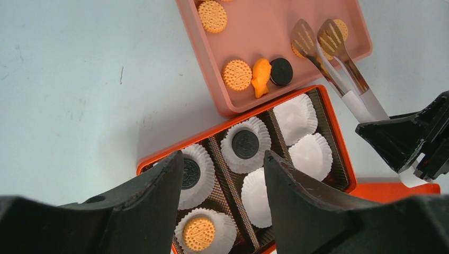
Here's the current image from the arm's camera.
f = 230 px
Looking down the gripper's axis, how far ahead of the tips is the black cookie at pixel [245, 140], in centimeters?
Around 14 centimeters forward.
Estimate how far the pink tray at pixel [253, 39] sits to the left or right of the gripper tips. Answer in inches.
It's 2 inches to the right.
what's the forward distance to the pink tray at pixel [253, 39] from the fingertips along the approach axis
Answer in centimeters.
27 centimeters from the fingertips.
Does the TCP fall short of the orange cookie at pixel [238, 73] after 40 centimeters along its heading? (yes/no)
No.
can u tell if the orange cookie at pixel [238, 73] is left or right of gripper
For the orange cookie at pixel [238, 73], it's right.
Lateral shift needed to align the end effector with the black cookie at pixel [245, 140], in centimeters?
Probably 3 centimeters to the right.
